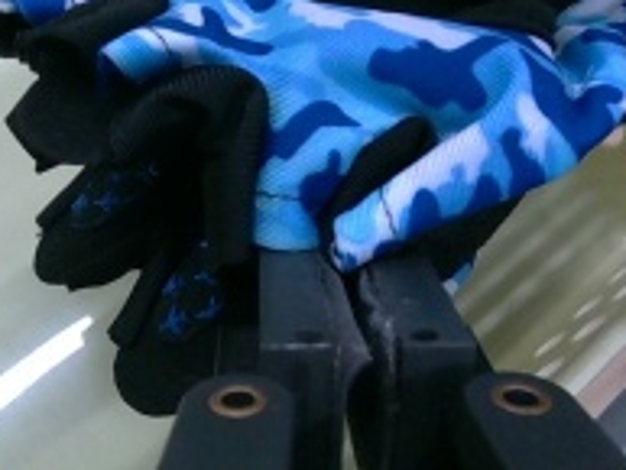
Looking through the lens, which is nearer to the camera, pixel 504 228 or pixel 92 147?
pixel 92 147

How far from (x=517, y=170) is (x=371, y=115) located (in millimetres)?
18

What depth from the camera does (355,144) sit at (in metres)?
0.084

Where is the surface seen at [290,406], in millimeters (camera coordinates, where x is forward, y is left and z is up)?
(64, 2, -16)

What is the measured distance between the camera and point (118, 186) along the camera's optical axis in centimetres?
9.4

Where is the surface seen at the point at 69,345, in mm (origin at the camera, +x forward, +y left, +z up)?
(163, 57, -26)

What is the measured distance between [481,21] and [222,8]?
3.4 cm

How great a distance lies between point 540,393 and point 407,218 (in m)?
0.024

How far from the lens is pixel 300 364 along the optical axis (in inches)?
2.76

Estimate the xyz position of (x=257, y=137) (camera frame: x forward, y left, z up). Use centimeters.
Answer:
(8.4, 0.7, 1.2)

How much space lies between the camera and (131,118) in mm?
80

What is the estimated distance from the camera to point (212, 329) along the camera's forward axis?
0.313 ft

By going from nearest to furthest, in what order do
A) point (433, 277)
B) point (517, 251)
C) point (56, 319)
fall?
point (433, 277) → point (56, 319) → point (517, 251)

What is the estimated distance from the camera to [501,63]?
3.16 inches

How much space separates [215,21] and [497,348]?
0.126 m

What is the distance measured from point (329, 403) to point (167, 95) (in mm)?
40

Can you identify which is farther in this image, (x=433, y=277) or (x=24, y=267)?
(x=24, y=267)

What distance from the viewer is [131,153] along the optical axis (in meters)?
0.081

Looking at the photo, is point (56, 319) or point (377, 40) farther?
point (56, 319)

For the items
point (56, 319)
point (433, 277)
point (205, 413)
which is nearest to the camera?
point (205, 413)

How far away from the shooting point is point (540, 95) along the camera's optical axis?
3.12 inches

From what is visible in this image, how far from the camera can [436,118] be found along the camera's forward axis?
0.276 ft

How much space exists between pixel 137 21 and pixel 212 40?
1.1 centimetres
